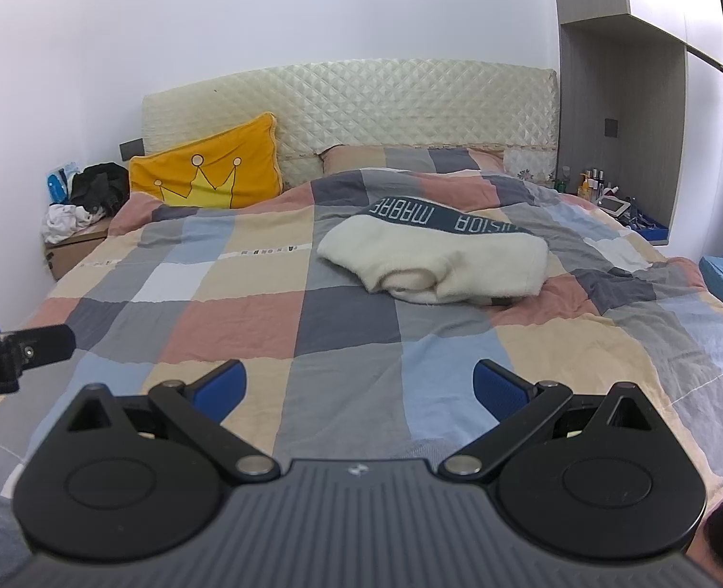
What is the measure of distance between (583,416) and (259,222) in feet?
3.384

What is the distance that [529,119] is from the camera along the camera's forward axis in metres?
1.255

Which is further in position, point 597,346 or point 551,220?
point 551,220

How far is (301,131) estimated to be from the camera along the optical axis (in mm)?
1280

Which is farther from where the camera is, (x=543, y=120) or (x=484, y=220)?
(x=543, y=120)

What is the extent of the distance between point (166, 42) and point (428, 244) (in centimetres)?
153.0

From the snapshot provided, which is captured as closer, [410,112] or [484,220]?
[484,220]

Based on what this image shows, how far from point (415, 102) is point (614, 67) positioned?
41.42 inches

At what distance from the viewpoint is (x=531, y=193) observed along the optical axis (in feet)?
3.550

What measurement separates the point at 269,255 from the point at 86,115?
1.532 m

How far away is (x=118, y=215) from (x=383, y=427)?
1.215 meters

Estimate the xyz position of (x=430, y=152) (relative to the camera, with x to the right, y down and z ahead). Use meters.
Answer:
(0.260, -0.534, 1.260)

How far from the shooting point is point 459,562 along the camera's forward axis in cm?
3.7

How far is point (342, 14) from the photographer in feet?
3.717

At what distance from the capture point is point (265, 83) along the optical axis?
119.0 centimetres

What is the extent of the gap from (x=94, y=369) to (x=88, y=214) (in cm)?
111.6

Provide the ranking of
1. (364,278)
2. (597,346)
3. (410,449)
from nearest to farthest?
(410,449)
(597,346)
(364,278)

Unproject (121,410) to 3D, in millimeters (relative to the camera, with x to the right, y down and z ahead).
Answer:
(-57, 28, 68)

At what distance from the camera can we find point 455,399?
0.426 meters

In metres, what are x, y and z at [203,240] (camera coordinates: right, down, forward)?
(-0.454, -0.152, 0.952)

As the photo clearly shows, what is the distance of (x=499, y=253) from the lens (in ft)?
2.006

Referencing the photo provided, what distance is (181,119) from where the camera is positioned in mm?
1238

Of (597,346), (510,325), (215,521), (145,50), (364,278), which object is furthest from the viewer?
(145,50)
